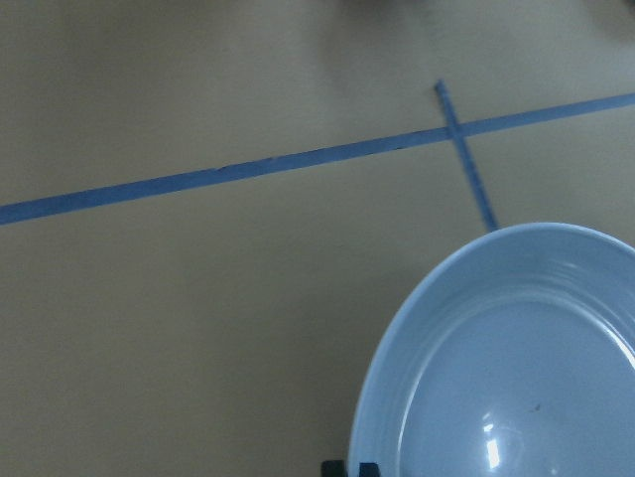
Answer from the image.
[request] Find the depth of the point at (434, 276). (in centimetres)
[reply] 18.7 centimetres
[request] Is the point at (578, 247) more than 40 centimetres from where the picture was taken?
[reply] No
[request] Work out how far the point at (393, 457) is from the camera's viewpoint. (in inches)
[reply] 7.3 inches
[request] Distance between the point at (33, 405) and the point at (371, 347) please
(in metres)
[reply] 0.171 metres
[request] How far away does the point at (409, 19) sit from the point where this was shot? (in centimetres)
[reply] 34.1 centimetres
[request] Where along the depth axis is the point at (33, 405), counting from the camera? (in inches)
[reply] 8.3 inches
